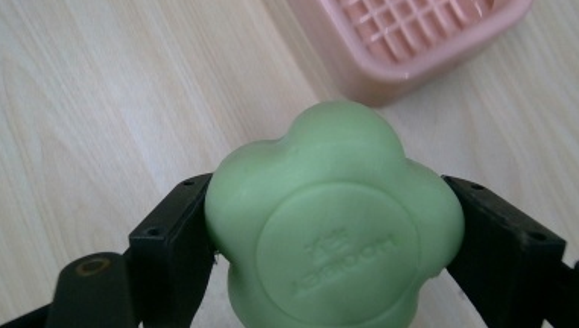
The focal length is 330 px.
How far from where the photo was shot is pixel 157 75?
0.163m

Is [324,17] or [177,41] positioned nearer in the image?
[324,17]

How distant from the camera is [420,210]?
69 millimetres

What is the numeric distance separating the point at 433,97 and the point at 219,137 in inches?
4.21

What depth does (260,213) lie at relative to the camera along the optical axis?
0.067 metres

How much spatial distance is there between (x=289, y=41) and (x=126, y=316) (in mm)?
143

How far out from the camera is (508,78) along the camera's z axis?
163mm

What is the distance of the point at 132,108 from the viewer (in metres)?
0.162

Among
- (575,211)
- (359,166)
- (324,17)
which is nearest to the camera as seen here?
(359,166)

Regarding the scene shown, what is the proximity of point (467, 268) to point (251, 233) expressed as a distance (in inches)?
2.19

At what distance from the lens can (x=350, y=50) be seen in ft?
0.430

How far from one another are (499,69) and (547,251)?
0.431 ft

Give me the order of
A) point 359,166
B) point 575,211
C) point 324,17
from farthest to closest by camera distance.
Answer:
point 575,211
point 324,17
point 359,166

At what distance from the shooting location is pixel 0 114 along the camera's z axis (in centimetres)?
16.1

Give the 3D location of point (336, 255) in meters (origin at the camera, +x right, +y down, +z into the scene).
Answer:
(0.010, 0.019, 0.068)

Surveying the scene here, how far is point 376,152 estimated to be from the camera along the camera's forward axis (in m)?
0.066

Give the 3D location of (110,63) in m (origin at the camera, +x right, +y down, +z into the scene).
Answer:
(-0.088, -0.050, 0.163)

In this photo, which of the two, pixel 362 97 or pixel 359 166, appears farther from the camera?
pixel 362 97

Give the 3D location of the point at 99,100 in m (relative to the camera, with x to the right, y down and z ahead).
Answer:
(-0.092, -0.031, 0.162)

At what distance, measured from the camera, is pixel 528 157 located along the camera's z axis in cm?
16.0

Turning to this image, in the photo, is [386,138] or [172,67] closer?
[386,138]

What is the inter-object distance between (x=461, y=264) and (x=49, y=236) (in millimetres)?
175

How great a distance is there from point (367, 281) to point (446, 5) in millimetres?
138
